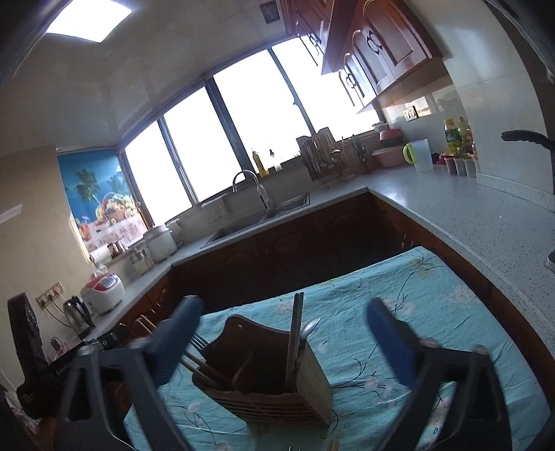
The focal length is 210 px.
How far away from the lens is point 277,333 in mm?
223

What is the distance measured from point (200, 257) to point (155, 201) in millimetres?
1230

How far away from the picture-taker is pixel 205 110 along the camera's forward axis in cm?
169.2

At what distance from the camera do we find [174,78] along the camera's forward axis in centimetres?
135.6

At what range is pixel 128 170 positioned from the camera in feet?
6.30

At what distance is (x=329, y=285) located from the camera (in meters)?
0.51

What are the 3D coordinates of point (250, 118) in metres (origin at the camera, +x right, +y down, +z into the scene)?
(-0.284, -1.072, 1.683)

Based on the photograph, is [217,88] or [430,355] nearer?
[430,355]

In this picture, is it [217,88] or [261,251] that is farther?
[217,88]

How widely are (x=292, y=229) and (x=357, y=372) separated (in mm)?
987

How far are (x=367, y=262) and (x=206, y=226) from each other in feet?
4.54

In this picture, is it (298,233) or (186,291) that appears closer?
(298,233)

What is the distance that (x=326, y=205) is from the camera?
1.15m

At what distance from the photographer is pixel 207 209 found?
5.948 ft

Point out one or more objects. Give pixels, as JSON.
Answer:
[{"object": "spoon", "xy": [309, 326]}]

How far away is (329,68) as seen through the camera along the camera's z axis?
1.23 meters

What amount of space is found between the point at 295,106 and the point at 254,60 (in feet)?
2.13

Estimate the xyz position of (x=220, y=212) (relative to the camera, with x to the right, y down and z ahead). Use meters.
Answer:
(-0.532, -0.222, 1.799)
